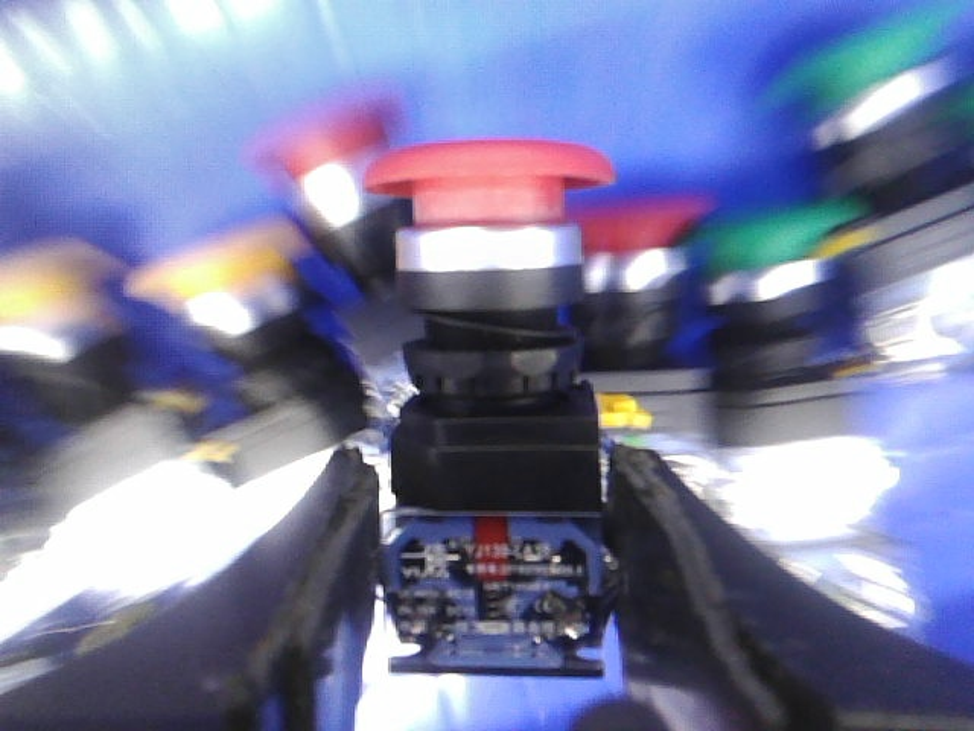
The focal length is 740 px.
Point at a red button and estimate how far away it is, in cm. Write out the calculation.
Position in the image: (478, 181)
Endpoints: (366, 185), (614, 179)
Size in the image = √((614 − 366)² + (185 − 179)²) = 248 px
True size ≈ 3.8 cm
Depth = focal length × true size / size in the image = 740 × 3.8 / 248 = 11.3 cm
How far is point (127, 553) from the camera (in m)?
0.19
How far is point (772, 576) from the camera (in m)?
0.08
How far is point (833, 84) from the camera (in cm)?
18.4
